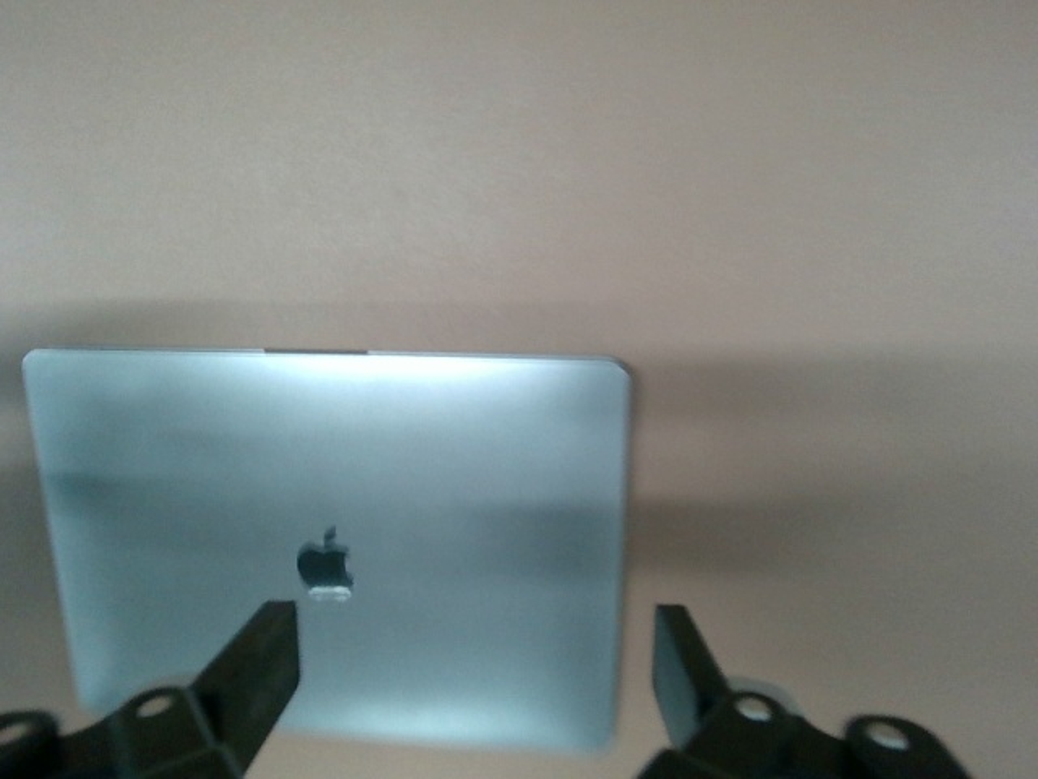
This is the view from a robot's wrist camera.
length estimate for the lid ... 12.3 inches
